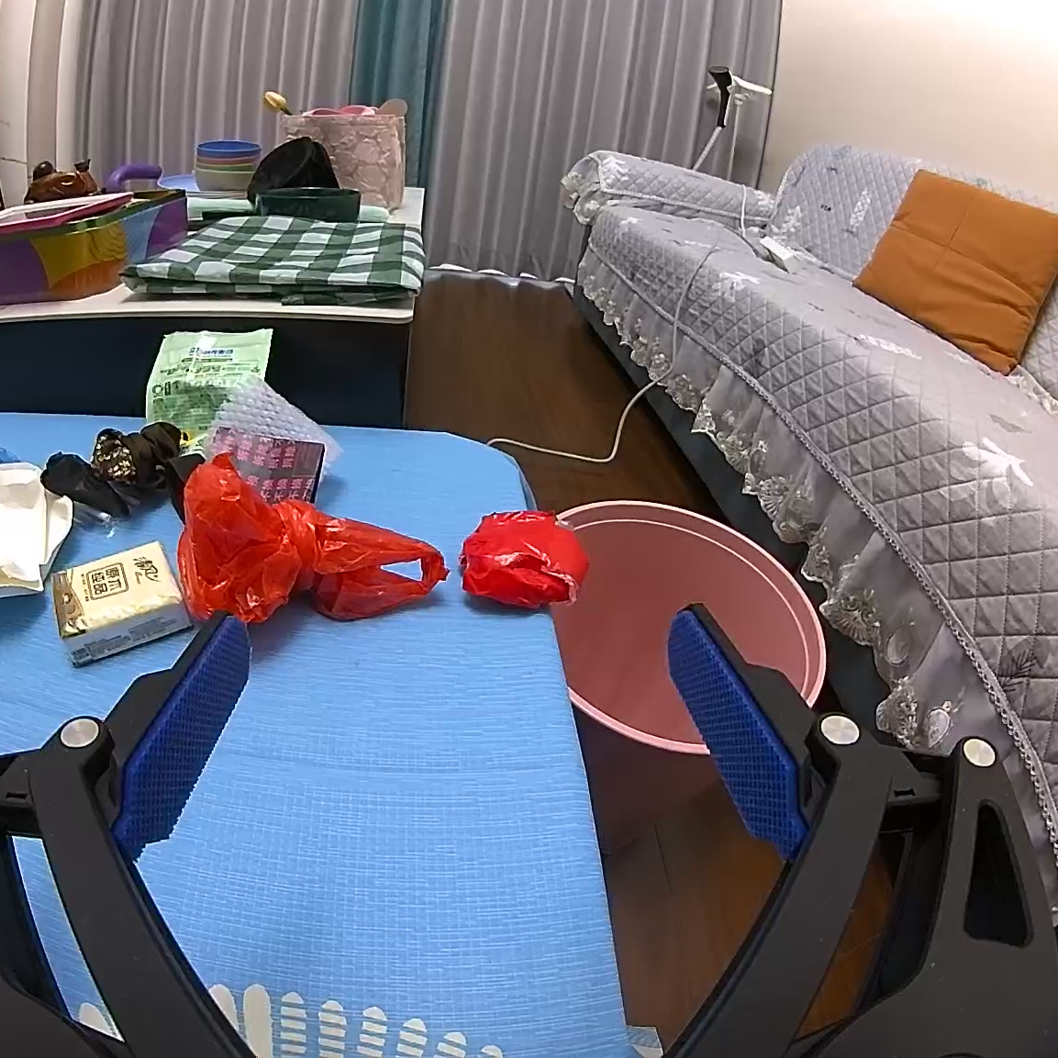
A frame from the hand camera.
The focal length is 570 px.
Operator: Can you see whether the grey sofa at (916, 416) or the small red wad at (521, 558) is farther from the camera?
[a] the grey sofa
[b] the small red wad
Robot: [a] the grey sofa
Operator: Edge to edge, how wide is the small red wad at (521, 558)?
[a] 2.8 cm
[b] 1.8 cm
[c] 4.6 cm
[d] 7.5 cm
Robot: [d] 7.5 cm
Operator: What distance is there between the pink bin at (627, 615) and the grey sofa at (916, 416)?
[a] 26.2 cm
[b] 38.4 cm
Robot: [b] 38.4 cm
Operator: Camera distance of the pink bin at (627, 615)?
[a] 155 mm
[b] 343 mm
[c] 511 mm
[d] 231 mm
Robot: [c] 511 mm
